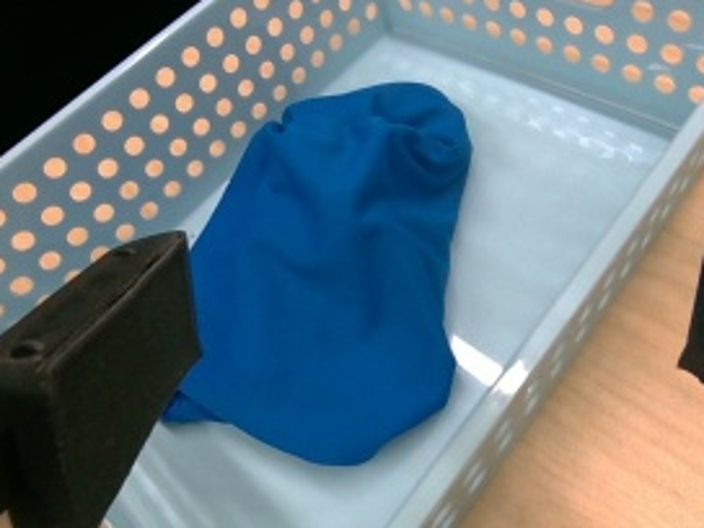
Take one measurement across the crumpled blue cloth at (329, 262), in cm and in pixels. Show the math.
True size ≈ 15.5 cm
Endpoints: (299, 458), (357, 92)
Size in the image = sqrt((357 - 299)^2 + (458 - 92)^2) = 371 px
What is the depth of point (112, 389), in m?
0.07
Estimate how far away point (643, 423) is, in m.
0.19
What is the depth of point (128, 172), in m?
0.25
